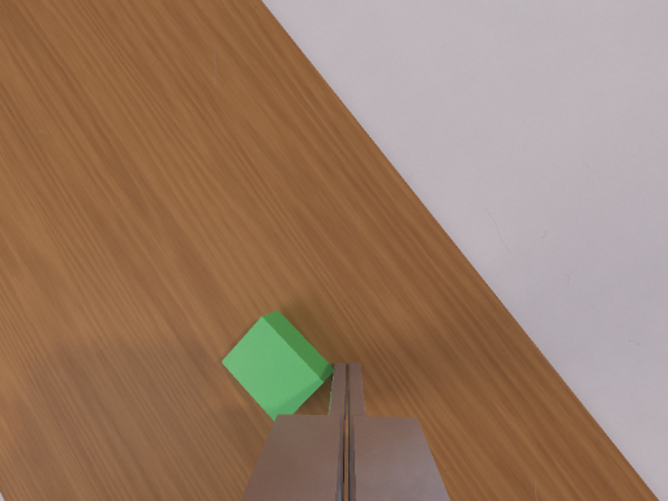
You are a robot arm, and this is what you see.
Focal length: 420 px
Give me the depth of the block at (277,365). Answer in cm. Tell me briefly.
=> Maybe 14.3 centimeters.
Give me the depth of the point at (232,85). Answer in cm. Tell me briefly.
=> Maybe 16.0 centimeters.
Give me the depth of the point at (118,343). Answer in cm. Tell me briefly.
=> Maybe 17.8 centimeters.
